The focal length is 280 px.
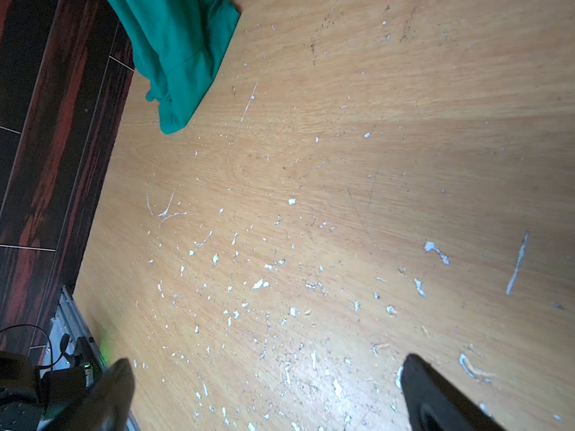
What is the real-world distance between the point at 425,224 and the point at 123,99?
739 millimetres

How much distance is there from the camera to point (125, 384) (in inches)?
3.51

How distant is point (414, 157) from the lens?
0.655ft

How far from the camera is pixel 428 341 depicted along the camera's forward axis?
0.575 feet

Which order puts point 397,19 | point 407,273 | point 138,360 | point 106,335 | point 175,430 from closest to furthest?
point 407,273 → point 397,19 → point 175,430 → point 138,360 → point 106,335

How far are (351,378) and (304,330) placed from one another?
0.150ft

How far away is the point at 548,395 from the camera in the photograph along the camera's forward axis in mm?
144

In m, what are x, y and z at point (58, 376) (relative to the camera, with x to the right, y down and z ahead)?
(-0.358, 0.236, 0.398)

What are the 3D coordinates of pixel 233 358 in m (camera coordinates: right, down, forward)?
(-0.054, 0.131, 0.267)

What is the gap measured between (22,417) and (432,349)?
507 millimetres

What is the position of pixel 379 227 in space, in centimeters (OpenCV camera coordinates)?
(6.4, 0.8, 20.5)

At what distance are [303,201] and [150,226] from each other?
0.946ft

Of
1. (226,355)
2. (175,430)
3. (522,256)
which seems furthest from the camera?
(175,430)

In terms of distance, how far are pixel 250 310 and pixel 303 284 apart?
0.211ft

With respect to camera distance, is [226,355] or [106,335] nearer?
[226,355]

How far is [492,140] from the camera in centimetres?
17.5

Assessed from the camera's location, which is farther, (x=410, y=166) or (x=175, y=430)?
(x=175, y=430)

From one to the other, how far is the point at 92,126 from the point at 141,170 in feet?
0.895

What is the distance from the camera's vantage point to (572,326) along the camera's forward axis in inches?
5.65

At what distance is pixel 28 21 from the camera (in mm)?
503

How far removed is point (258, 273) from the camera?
10.49 inches

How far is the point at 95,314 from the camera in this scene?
49.0cm

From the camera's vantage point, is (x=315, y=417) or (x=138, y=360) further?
(x=138, y=360)
